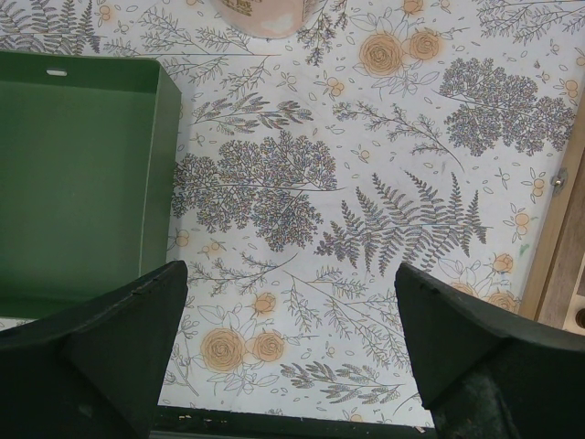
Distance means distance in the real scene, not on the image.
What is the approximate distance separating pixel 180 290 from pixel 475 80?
321 millimetres

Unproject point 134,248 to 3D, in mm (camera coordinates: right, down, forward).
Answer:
(-141, 23, 315)

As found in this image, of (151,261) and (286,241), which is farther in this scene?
(286,241)

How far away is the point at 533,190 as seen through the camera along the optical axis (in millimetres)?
323

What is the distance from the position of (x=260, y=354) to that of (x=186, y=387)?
7.3cm

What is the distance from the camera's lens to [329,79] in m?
0.321

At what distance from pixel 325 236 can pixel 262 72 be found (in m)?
0.158

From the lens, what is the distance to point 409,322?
0.420 feet

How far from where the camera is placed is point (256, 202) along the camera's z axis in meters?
0.319

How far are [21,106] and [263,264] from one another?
0.258 m

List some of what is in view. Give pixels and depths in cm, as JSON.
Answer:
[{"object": "board", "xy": [559, 238], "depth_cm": 30.2}]

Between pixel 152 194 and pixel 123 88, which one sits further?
pixel 123 88

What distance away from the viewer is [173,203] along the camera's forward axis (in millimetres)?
317

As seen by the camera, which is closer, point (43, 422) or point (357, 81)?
point (43, 422)

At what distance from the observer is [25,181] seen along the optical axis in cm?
31.3

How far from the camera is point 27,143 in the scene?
314mm

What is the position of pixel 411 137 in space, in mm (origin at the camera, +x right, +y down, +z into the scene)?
(107, -77, 322)

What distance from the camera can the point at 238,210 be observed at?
12.54 inches
